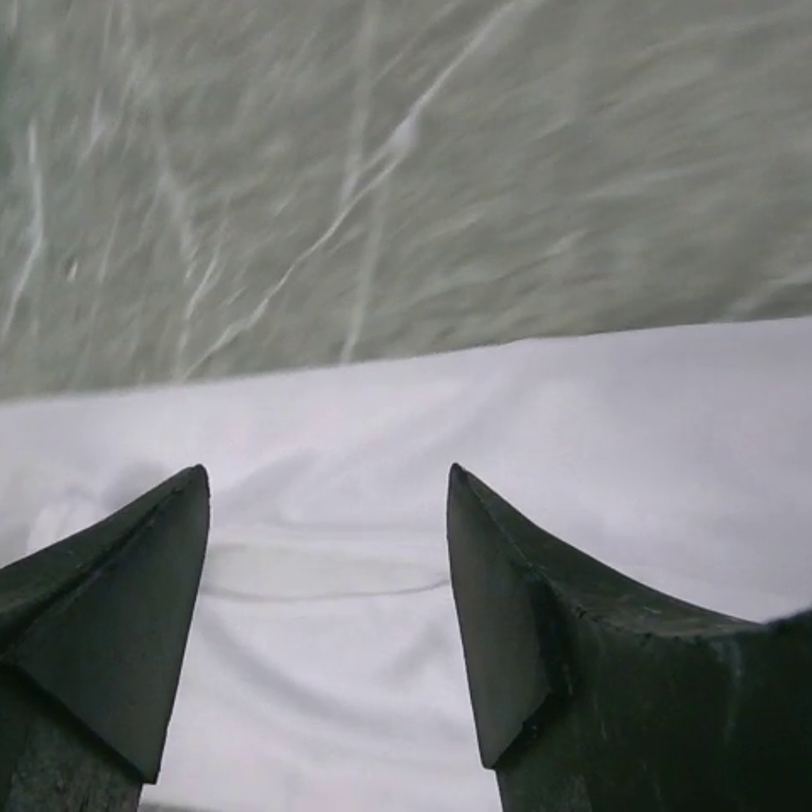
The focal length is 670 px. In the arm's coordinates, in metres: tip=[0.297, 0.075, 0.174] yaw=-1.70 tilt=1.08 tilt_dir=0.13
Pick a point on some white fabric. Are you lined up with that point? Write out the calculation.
White fabric: pixel (701, 455)
Spot straight below the gripper: (503, 492)
Gap right in the picture ≈ 0.079 m
Gap up in the picture ≈ 0.014 m
Picture right, in the arm's axes = (cos(yaw), sin(yaw)) = (cos(-1.70), sin(-1.70)) = (-0.129, -0.992)
Picture up, in the arm's axes = (-sin(yaw), cos(yaw)) = (0.992, -0.129)
Move = gap right × picture right + gap up × picture up = 0.079 × (-0.129, -0.992) + 0.014 × (0.992, -0.129) = (0.004, -0.080) m
Target = tip + move = (0.297, 0.075) + (0.004, -0.080) = (0.301, -0.005) m
Length of the move = √(0.004² + (-0.080)²) = 0.080 m
Lined up (within 0.02 m)? 0.080 ≥ 0.02, so no
